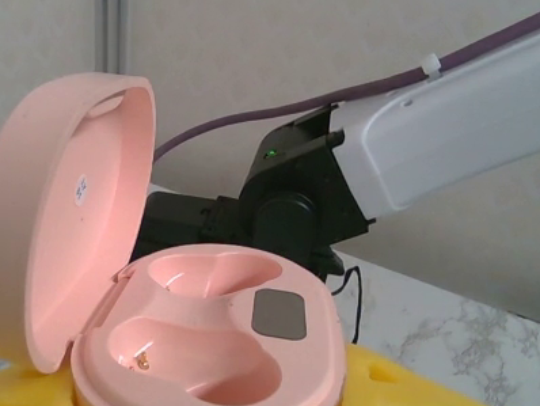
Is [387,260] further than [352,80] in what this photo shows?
Yes

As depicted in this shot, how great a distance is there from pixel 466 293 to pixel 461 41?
34.4 centimetres

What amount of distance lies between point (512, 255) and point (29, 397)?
0.747 meters

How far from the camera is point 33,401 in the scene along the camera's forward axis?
67mm

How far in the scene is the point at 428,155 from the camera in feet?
0.930

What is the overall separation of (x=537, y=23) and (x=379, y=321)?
0.421 m

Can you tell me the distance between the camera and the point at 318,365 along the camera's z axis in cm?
7.5

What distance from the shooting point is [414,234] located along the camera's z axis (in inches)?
30.22

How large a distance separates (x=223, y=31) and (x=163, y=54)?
109 millimetres

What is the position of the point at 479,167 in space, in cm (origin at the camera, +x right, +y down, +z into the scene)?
(10.5, -1.8, 28.4)

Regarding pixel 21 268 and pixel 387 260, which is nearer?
pixel 21 268

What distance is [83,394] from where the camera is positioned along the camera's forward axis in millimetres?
68

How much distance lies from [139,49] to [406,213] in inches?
18.27

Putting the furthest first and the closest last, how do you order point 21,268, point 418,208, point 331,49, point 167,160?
point 167,160 → point 418,208 → point 331,49 → point 21,268

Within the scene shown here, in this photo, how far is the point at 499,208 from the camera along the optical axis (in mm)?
710

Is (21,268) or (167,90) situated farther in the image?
(167,90)

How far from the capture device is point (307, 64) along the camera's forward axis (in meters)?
0.720

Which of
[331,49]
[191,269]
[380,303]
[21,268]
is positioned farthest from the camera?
[331,49]

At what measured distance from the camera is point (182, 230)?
0.330 m

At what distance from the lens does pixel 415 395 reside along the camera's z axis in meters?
0.075

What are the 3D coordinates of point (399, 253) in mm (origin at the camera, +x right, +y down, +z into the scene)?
(183, 72, 788)

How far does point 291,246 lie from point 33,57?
53.8cm

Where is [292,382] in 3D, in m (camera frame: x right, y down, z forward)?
(0.003, 0.024, 0.072)
